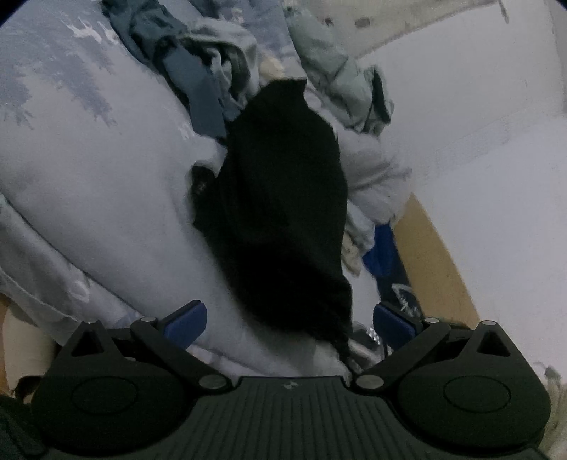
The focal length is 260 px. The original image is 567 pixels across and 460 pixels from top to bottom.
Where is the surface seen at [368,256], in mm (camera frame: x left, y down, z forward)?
(-316, 72, 1080)

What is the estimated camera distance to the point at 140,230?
0.180m

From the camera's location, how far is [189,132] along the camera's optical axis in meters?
0.280

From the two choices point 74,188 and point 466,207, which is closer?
point 74,188

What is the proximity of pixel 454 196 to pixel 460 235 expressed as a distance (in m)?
0.307

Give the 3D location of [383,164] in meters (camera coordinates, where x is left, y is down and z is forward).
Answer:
(-0.401, -0.332, 1.087)

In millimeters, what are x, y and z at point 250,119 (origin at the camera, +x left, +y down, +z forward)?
(68, -192, 390)

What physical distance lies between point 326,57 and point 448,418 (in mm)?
1011

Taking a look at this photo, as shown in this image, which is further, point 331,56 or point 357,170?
point 357,170

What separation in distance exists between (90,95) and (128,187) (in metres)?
0.101

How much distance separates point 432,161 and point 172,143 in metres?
1.720

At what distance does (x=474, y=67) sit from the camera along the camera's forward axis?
3.574 feet

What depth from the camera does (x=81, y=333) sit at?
0.214 ft

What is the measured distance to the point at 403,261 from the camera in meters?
1.424

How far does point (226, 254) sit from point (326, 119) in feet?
2.473

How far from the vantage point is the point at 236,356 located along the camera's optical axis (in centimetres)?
23.6

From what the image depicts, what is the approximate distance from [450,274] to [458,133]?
93.8 cm

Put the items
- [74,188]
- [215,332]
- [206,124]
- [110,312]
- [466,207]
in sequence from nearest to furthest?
[74,188]
[110,312]
[215,332]
[206,124]
[466,207]

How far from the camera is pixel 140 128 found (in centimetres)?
20.5

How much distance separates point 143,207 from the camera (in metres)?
0.187

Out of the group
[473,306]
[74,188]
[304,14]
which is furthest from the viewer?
[473,306]

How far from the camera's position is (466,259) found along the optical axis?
1208mm

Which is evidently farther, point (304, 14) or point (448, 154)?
point (448, 154)
